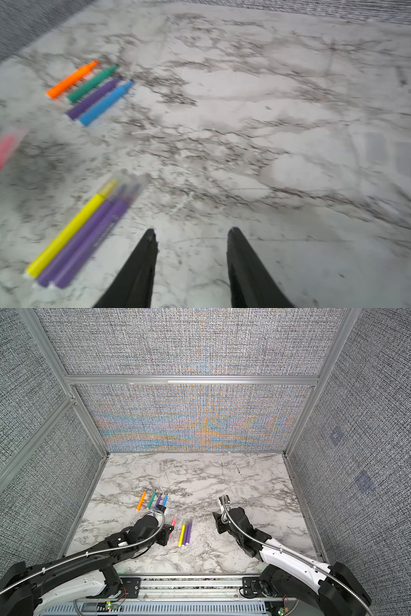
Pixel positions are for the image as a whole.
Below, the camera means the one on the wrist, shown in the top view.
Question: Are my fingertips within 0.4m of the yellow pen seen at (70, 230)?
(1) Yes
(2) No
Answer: 1

